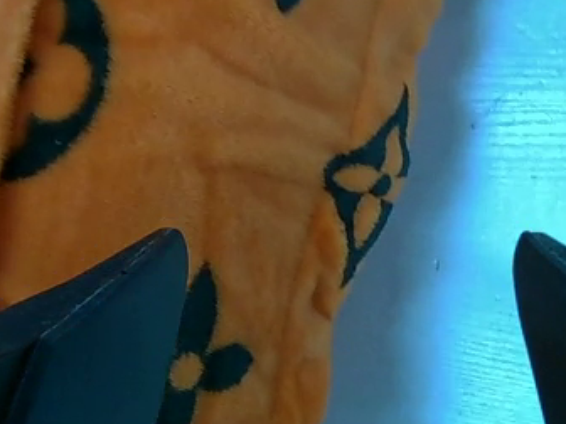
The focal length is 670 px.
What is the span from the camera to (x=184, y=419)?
0.21 meters

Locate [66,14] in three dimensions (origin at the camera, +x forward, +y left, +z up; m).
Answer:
(0.186, 0.060, 0.055)

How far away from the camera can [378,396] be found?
32.5 centimetres

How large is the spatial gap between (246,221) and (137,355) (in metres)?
0.09

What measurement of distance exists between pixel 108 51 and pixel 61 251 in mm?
57

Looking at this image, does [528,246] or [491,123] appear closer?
[528,246]

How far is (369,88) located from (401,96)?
1.9cm

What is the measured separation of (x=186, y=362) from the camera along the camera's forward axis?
0.21 metres

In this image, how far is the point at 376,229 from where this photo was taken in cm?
26.0

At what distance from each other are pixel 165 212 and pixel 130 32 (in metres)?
0.05

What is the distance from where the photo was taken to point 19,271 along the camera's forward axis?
0.19 meters

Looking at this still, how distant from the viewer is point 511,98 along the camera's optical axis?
28.2cm

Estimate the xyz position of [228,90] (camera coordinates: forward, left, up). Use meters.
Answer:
(0.199, 0.016, 0.037)

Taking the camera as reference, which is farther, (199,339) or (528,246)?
(199,339)

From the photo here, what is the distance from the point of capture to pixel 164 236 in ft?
0.47

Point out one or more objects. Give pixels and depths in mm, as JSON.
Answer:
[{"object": "cloth", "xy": [186, 53], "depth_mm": 192}]

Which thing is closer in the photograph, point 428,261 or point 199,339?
point 199,339

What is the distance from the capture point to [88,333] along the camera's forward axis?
10.2 cm
